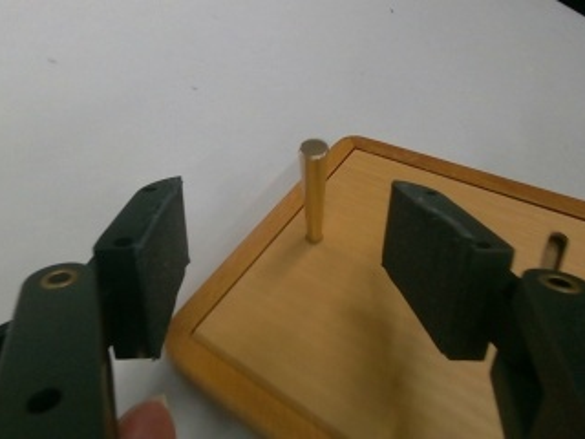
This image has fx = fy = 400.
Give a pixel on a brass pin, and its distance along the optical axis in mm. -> x=315, y=192, 104 millimeters
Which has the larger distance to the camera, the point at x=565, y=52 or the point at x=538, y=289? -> The point at x=565, y=52
